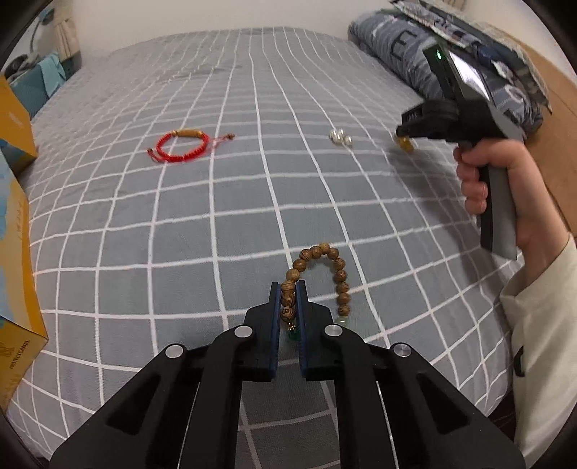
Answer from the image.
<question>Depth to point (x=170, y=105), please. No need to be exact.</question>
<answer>about 276 mm</answer>
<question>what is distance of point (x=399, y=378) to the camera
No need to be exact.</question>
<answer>about 52 mm</answer>
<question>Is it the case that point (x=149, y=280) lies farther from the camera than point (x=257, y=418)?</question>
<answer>yes</answer>
